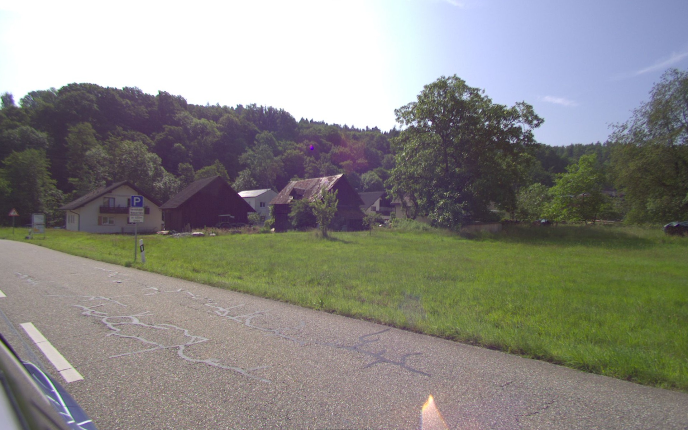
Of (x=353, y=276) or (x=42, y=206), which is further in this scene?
(x=42, y=206)

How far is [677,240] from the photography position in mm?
24997

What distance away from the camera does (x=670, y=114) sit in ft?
113

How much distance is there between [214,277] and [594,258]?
666 inches

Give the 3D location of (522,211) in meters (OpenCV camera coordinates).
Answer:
(22.25, -0.28, 43.25)

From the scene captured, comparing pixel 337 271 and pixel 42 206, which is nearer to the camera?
pixel 337 271

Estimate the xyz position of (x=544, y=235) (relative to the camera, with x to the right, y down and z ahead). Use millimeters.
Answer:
(17305, 1820, 30005)

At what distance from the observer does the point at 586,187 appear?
3721 centimetres

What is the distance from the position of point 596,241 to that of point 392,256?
1834cm

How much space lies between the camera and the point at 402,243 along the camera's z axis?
2689cm

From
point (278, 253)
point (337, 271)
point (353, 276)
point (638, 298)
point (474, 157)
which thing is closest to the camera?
point (638, 298)

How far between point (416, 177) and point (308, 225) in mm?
14782

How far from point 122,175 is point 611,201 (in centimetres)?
8819

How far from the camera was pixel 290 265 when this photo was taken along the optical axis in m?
15.2

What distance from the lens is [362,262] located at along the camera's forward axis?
622 inches

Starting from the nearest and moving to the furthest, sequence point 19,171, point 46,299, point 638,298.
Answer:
point 638,298 → point 46,299 → point 19,171

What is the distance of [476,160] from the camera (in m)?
36.1

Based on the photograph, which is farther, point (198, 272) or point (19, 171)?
point (19, 171)

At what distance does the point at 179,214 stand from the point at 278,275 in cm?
3748

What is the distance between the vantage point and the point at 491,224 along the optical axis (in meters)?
34.5

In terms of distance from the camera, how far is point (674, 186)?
120 feet

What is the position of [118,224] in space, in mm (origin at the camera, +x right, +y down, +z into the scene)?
(-33119, 1629, 53776)

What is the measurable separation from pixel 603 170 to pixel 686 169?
6.61 meters
